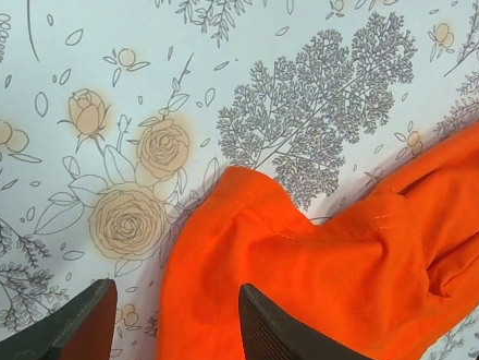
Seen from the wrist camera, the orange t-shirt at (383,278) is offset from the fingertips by 11.7 centimeters right.
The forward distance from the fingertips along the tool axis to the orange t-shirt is 5.5 centimeters.
